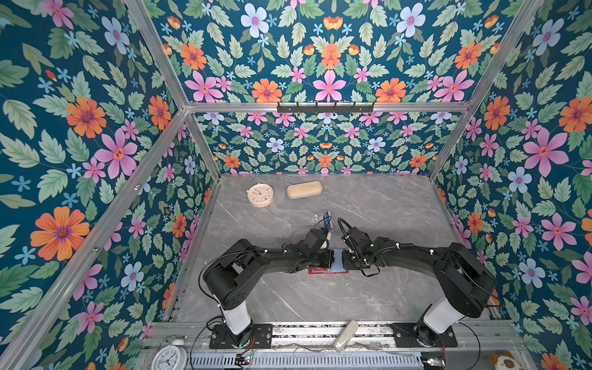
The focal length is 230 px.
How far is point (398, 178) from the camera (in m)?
1.219
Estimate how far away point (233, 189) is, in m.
1.182
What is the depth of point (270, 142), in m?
1.111
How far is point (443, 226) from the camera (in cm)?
103.1
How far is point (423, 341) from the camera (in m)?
0.719
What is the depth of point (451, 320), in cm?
56.2
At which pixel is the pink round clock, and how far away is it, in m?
(260, 195), 1.116 m
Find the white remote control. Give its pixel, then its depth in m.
(347, 335), 0.721 m
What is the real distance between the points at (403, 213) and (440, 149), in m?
0.386
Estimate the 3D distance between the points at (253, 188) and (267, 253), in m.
0.634
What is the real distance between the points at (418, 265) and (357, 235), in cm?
22.3
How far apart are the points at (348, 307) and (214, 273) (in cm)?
53.0
